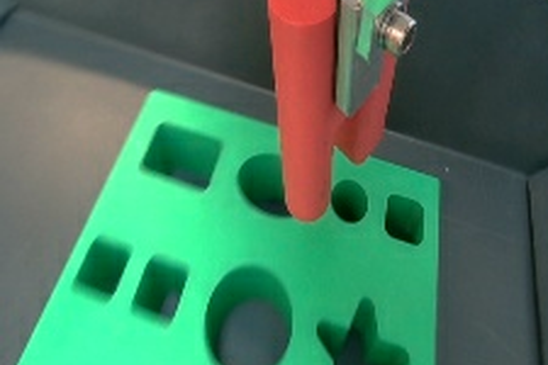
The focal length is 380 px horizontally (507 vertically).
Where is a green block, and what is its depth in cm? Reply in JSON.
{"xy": [188, 229], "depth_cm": 25.2}
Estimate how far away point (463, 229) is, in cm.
32.2
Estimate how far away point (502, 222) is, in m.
0.327
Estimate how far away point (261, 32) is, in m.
0.346
